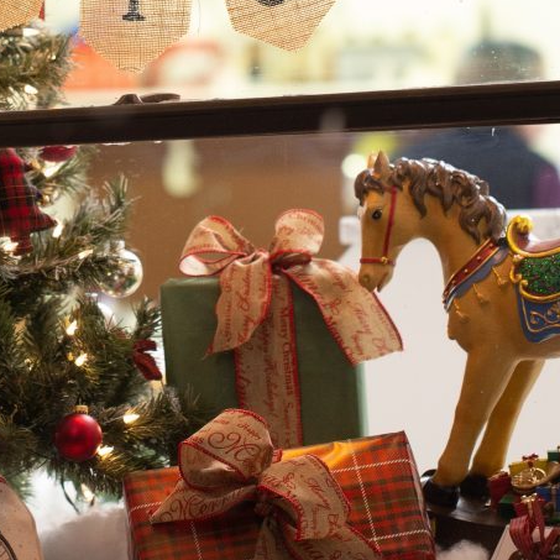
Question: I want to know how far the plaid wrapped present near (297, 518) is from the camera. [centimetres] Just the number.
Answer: 171.3

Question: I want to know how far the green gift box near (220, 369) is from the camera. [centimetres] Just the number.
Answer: 177.1

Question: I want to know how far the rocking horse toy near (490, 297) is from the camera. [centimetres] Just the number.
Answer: 171.4

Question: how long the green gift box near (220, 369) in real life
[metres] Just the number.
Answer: 0.217

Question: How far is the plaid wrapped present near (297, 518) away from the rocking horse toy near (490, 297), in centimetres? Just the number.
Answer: 28.3

